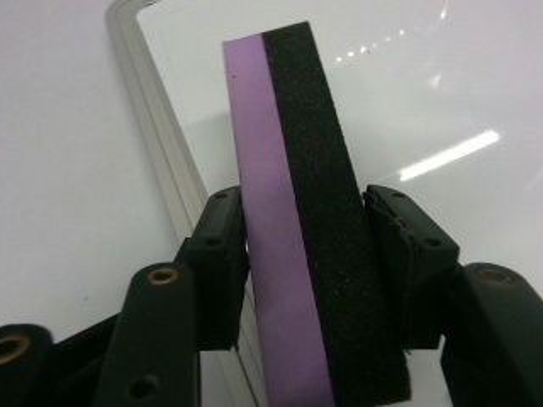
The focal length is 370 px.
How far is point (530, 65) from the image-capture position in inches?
6.04

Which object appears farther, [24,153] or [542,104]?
[24,153]

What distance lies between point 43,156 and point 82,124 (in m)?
0.03

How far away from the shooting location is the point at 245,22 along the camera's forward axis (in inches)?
7.61

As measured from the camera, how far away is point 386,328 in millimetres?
73

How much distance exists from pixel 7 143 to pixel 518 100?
247 mm

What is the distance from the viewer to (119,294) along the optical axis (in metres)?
0.15

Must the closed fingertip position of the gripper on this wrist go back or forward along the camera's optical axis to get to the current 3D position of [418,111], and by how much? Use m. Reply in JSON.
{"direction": "forward", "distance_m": 0.040}

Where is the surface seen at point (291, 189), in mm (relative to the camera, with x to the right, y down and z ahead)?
(4, -3, 85)

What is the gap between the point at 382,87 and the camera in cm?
16.1

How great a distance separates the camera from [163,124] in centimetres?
17.3

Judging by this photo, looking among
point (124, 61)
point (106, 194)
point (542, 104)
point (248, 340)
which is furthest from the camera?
point (124, 61)

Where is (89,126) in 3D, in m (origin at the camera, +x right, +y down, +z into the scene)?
(-0.095, -0.040, 0.191)

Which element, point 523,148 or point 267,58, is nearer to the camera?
point 267,58

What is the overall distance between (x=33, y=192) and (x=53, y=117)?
45 mm

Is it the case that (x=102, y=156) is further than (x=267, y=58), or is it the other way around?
(x=102, y=156)

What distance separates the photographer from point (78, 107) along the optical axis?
0.651ft

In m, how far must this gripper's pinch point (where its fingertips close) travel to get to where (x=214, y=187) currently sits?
0.06

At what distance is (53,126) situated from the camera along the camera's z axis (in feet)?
0.64

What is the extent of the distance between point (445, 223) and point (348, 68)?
0.08 metres

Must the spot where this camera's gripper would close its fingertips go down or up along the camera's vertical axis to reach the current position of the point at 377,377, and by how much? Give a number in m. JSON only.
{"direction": "down", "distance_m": 0.026}

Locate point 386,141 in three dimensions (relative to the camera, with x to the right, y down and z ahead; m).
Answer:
(0.047, -0.025, 0.150)

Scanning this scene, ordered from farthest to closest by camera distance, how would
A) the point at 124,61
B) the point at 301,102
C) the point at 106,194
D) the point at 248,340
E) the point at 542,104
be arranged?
1. the point at 124,61
2. the point at 106,194
3. the point at 542,104
4. the point at 248,340
5. the point at 301,102

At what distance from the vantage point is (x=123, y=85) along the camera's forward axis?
199 mm

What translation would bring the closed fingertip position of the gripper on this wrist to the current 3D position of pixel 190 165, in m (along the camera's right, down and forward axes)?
(-0.045, -0.024, 0.047)

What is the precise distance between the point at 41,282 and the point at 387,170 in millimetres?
153

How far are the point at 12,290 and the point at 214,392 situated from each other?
0.337 ft
